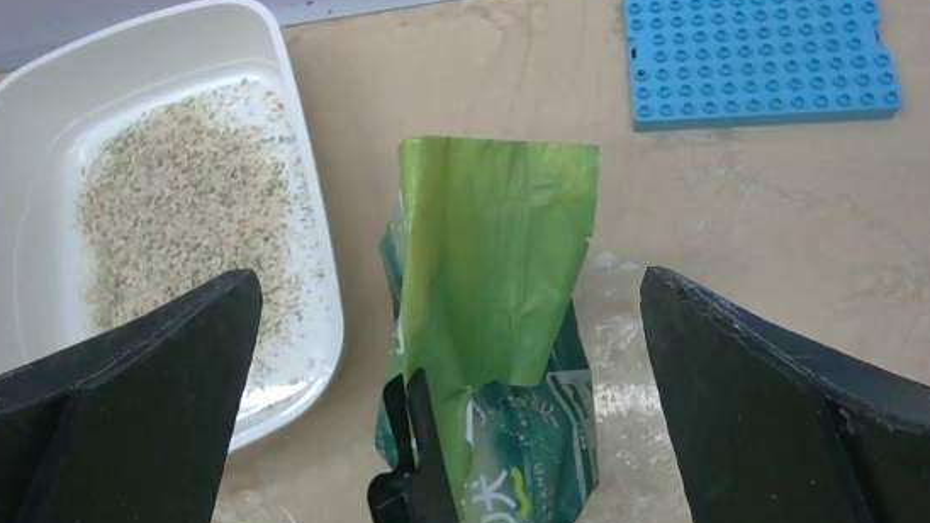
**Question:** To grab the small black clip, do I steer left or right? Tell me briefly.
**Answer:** It's left for the small black clip.

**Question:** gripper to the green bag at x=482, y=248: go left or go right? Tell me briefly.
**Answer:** Confirmed: right.

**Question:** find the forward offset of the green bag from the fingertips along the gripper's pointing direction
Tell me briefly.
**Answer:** 4.4 inches or so.

